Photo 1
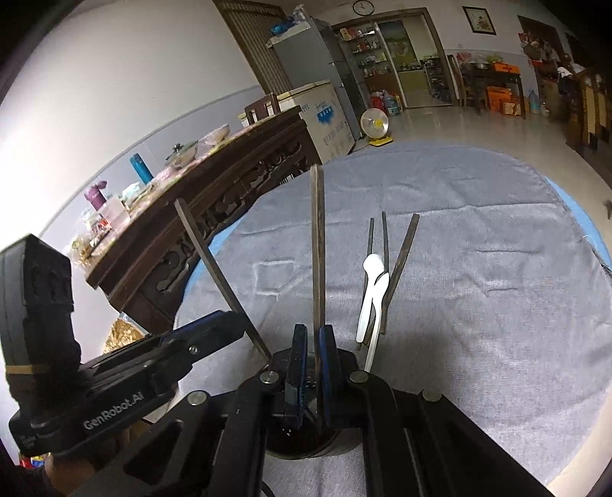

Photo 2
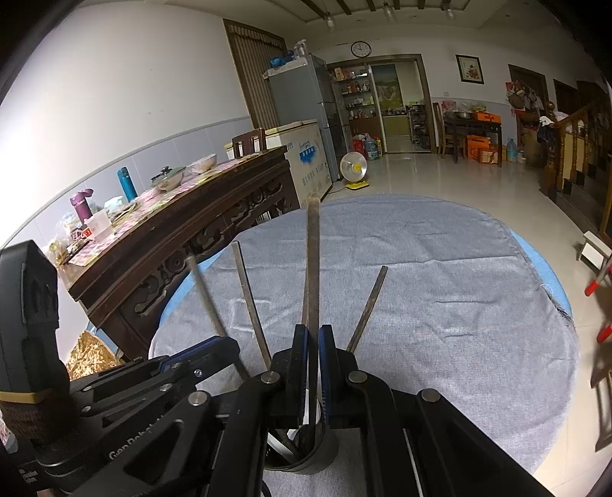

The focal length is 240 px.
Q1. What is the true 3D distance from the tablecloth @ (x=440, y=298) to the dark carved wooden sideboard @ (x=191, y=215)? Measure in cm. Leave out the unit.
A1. 62.0

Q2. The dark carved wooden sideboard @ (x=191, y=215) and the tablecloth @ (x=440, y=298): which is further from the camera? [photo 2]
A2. dark carved wooden sideboard

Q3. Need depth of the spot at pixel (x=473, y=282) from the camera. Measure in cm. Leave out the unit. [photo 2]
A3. 34.2

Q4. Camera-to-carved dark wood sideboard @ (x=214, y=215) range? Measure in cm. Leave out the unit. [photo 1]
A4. 59.4

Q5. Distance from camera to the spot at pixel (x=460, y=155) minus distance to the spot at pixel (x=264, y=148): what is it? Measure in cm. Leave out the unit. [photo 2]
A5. 183.6

